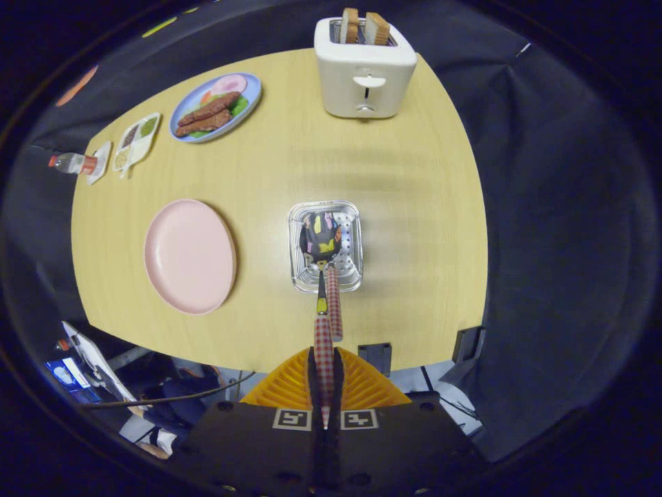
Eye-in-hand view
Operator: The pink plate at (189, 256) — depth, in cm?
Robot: It's about 33.0 centimeters away.
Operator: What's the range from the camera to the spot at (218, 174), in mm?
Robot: 324 millimeters or so.
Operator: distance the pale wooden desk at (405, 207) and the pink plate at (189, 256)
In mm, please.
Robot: roughly 368 millimeters
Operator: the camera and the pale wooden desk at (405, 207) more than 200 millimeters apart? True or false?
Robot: True
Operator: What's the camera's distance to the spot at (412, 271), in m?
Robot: Estimated at 0.323 meters.
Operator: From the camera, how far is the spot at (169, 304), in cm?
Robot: Around 30.2 centimeters.
